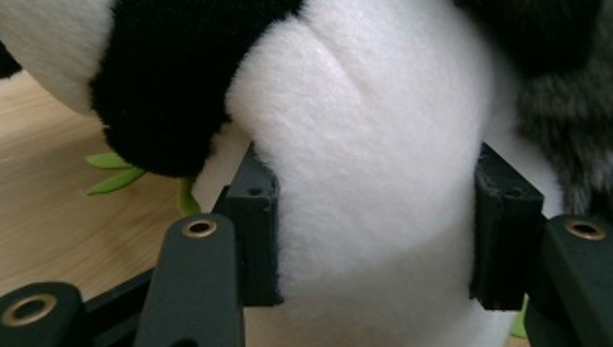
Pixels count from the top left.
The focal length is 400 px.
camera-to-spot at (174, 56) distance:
0.084 m.
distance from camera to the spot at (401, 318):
0.088 m.
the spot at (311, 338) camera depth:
0.090 m.
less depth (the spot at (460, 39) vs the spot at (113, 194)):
The spot at (460, 39).
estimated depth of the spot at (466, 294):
0.089 m.
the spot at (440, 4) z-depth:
0.088 m.
